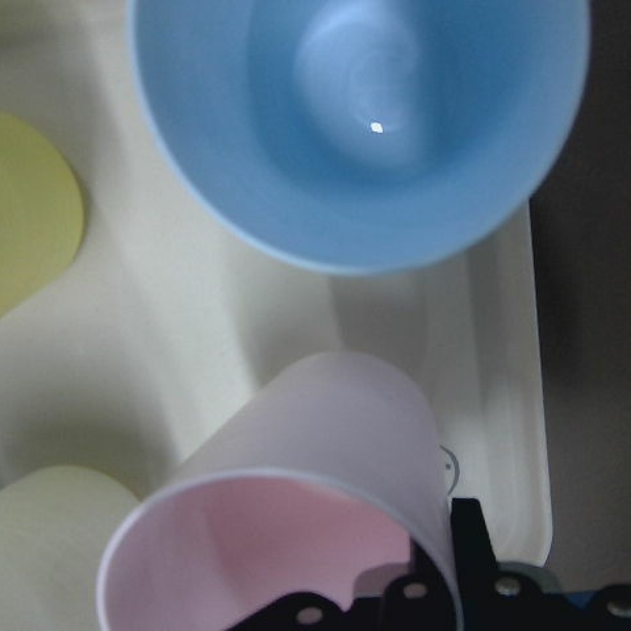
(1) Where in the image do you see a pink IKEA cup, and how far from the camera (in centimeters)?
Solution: (303, 514), 19.0 cm
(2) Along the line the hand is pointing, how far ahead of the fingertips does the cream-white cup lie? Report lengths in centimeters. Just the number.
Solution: 2.1
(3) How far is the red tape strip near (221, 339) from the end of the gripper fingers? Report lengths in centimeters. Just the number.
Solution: Not visible
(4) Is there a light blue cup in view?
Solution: Yep
